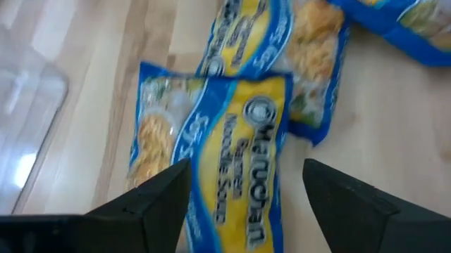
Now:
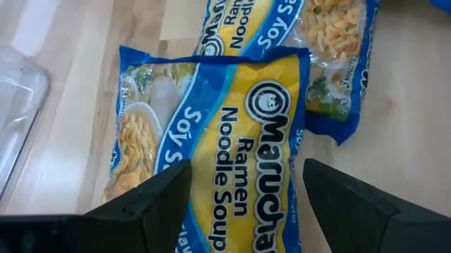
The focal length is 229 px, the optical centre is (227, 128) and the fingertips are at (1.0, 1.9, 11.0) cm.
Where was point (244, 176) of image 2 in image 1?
[241, 167]
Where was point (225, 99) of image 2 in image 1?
[227, 108]
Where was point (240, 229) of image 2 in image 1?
[237, 208]
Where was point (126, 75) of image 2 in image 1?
[146, 85]
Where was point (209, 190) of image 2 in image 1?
[214, 177]
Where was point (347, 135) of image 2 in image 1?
[320, 139]
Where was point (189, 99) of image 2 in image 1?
[199, 107]
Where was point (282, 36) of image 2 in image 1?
[273, 59]
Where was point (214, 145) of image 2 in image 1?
[219, 143]
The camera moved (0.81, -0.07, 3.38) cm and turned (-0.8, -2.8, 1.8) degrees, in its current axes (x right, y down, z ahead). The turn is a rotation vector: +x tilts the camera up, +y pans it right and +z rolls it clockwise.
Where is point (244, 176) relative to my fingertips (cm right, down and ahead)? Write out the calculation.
Same point in image 1: (241, 167)
Lens distortion: small
With the camera's turn undone = (241, 167) rotated by (0.8, 2.8, -1.8) degrees = (253, 163)
Parallax in y = 163 − 176 = -13 px
Pixels from centre = 163 − 128 = 35 px
Depth = (focal length × move down − pixels from centre × move ahead) / parallax = (229 × (-0.07) − 35 × 3.38) / (-13) = (-16.03 − 118.3) / (-13) = -134.33 / (-13) = 10.3 cm
Right of the camera = (x − centre x) × depth / focal length = (244 − 227) × 10.3 / 229 = 0.8 cm
Down from the camera = (y − centre y) × depth / focal length = (176 − 128) × 10.3 / 229 = 2.2 cm
Offset = (right, down, depth) − fingertips = (0.8, 2.2, 10.3) − (1.0, 1.9, 11.0) = (-0.2, 0.3, -0.7) cm
Between the fingers? yes
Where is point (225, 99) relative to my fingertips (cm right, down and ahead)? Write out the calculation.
Same point in image 1: (227, 108)
Lens distortion: small
With the camera's turn undone = (227, 108) rotated by (0.8, 2.8, -1.8) degrees = (238, 105)
Parallax in x = 238 − 225 = 13 px
Pixels from centre = 238 − 227 = 11 px
Depth = (focal length × move right − pixels from centre × move ahead) / parallax = (229 × 0.81 − 11 × 3.38) / 13 = (185.49 − 37.18) / 13 = 148.31 / 13 = 11.4 cm
Right of the camera = (x − centre x) × depth / focal length = (225 − 227) × 11.4 / 229 = -0.1 cm
Down from the camera = (y − centre y) × depth / focal length = (99 − 128) × 11.4 / 229 = -1.4 cm
Offset = (right, down, depth) − fingertips = (-0.1, -1.4, 11.4) − (1.0, 1.9, 11.0) = (-1.1, -3.3, 0.4) cm
Between the fingers? no
